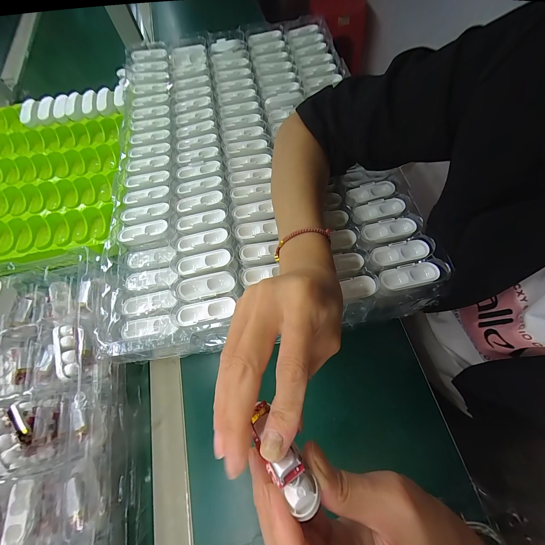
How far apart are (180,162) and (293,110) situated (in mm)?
210

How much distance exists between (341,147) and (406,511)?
299mm

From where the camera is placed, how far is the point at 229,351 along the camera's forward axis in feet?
0.471

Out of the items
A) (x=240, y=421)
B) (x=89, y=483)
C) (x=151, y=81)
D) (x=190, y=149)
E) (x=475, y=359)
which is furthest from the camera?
(x=151, y=81)

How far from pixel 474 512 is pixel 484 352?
0.156 m

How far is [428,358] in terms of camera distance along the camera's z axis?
386 millimetres

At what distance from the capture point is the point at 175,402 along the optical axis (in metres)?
0.295

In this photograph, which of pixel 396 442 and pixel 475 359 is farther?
pixel 475 359

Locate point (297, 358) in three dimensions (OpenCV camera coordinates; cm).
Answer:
(1.3, 4.5, 12.4)

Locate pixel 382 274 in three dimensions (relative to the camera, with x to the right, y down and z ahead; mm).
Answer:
(125, 3, 267)

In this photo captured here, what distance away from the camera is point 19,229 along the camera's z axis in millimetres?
394

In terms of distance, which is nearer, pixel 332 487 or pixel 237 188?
pixel 332 487

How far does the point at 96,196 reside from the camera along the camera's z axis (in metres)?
0.438

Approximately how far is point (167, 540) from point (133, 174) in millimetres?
459

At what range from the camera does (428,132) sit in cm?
21.5

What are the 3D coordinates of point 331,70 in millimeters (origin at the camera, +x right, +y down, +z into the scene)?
(104, -358, 415)

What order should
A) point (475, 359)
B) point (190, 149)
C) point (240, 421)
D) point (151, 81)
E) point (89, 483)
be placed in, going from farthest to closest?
point (151, 81)
point (190, 149)
point (475, 359)
point (89, 483)
point (240, 421)

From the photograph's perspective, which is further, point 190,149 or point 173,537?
point 190,149

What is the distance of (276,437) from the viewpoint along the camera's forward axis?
0.117m

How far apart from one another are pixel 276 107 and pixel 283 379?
0.428 m

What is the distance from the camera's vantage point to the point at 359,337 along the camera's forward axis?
0.293m

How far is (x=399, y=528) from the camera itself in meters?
0.121

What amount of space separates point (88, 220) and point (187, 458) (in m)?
0.397
